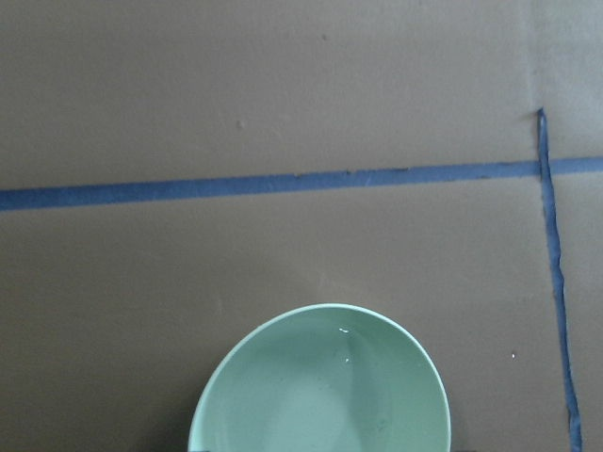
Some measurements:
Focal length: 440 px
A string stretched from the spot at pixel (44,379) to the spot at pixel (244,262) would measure 4 inches.
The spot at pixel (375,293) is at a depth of 10 inches.
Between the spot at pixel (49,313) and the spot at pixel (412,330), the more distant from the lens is the spot at pixel (412,330).
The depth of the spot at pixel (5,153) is 8 inches.
